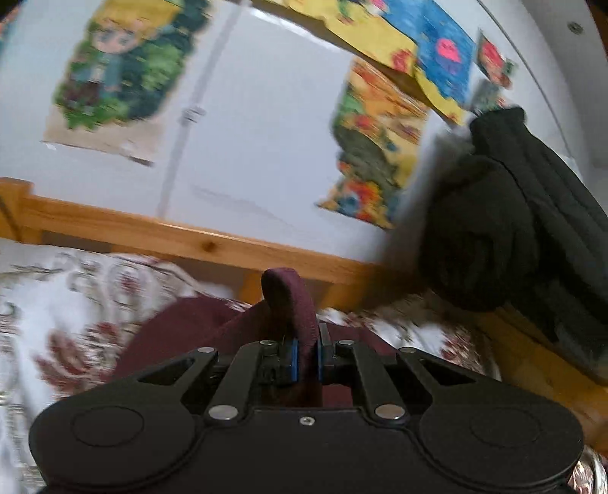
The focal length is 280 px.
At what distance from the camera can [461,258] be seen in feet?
1.453

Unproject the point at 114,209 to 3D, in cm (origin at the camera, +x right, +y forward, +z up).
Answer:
(-37.0, 45.0, 10.1)

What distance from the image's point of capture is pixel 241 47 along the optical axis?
43.1cm

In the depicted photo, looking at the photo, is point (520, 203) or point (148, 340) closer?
point (148, 340)

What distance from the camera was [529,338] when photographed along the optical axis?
1.669 ft

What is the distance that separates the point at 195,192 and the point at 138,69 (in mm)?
283

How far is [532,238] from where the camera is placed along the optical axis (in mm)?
395

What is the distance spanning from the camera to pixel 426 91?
601mm

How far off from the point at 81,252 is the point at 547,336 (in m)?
0.909

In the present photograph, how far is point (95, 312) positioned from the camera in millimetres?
310

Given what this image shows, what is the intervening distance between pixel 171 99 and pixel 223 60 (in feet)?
0.410

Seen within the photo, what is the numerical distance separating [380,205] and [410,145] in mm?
181

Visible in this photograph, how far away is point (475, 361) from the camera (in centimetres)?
54.2

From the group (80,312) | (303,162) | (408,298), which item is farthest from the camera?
(408,298)

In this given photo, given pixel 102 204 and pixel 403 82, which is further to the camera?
pixel 403 82

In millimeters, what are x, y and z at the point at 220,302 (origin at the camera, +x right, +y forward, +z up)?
(-159, 507, -74)

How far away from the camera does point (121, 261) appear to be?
39.8 cm

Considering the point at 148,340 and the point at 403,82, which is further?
the point at 403,82

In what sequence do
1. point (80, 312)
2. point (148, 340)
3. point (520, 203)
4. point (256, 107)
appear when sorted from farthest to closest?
point (256, 107) → point (520, 203) → point (148, 340) → point (80, 312)

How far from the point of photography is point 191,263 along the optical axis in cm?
49.9

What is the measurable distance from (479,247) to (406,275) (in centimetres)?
29.6

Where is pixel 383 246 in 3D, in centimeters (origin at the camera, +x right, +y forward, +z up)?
(20.3, 73.8, 4.2)
